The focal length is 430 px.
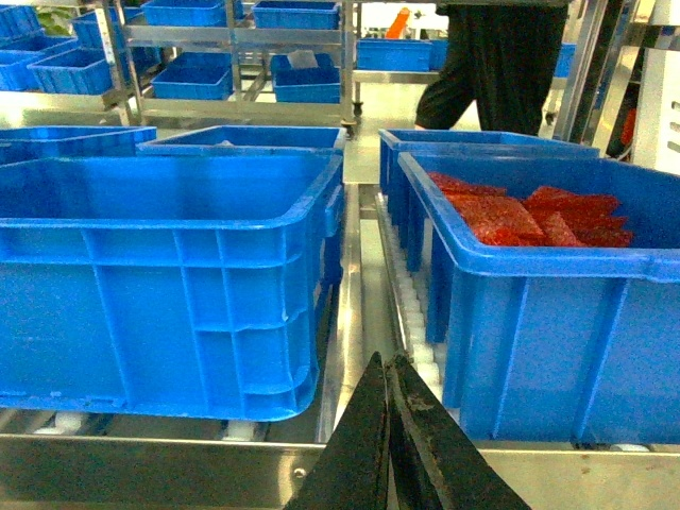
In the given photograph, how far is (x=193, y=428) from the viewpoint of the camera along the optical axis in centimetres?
35.9

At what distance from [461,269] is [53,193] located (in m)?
0.608

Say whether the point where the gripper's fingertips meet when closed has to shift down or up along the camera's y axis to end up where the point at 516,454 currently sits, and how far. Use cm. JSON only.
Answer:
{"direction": "down", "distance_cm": 11.2}

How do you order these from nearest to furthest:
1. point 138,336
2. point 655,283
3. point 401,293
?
1. point 655,283
2. point 138,336
3. point 401,293

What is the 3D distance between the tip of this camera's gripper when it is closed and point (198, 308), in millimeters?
228

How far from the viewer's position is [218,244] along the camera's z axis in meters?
0.274

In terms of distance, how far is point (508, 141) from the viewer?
3.407ft

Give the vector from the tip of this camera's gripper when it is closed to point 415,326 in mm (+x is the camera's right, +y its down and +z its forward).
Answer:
(76, 55, 417)

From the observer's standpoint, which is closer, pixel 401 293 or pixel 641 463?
pixel 641 463

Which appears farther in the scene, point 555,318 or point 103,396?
point 103,396

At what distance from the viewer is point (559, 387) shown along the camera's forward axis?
12.36 inches

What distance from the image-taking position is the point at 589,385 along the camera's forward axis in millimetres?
309

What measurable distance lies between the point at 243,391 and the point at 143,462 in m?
0.083

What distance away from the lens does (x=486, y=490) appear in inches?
2.46

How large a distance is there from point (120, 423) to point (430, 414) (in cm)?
37.1

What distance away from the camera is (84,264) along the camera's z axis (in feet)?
0.948

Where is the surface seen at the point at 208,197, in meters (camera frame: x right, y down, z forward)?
(-0.197, -0.094, 0.610)

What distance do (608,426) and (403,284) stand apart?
0.327 meters

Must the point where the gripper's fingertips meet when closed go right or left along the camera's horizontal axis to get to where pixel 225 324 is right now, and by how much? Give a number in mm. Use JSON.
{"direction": "left", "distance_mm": 95}

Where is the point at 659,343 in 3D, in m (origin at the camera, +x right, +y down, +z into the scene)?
(0.220, 0.057, 0.297)

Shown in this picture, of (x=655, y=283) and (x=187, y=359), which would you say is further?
(x=187, y=359)

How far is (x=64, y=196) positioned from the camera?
0.618 metres

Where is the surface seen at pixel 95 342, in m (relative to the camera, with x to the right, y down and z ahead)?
(-0.189, 0.060, 0.319)

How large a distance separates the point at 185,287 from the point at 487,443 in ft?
0.856

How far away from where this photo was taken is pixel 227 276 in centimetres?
28.5

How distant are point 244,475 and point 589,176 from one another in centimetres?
71.4

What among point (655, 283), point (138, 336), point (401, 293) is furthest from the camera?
point (401, 293)
